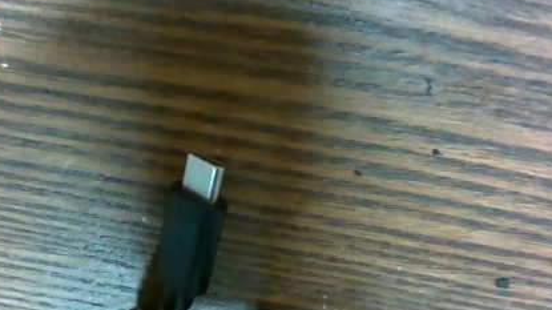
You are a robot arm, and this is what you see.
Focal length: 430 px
The estimated distance from the surface at [0, 80] to the surface at [176, 92] is 3.4cm.
The estimated distance from the surface at [83, 282] to the surface at [391, 103] is 7.4cm.
The estimated distance from the surface at [201, 245] to the surface at [170, 28] is 4.2cm.
The z-distance from the camera to the surface at [201, 245] is 8.6cm.
